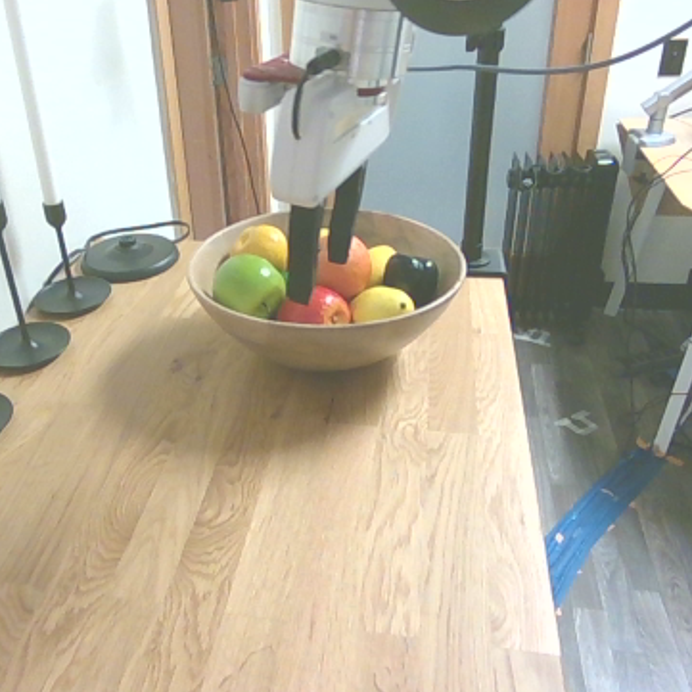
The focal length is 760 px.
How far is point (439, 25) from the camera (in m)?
0.43
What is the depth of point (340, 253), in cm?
68.3
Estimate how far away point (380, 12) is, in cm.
51.0
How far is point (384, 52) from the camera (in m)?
0.53
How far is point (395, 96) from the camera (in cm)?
64.7
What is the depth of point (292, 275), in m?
0.61
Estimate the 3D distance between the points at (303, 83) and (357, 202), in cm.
18.9
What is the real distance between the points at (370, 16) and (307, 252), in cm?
17.5
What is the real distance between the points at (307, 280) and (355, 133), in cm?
12.0
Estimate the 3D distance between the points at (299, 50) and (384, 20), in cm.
6.3
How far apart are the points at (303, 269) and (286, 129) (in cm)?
12.9
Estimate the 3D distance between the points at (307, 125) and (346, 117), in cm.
6.1
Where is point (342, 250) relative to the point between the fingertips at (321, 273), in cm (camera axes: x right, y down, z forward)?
2.1, -2.2, 2.7
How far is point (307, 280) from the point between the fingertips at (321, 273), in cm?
5.2
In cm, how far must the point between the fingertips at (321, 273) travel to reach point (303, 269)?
5.8
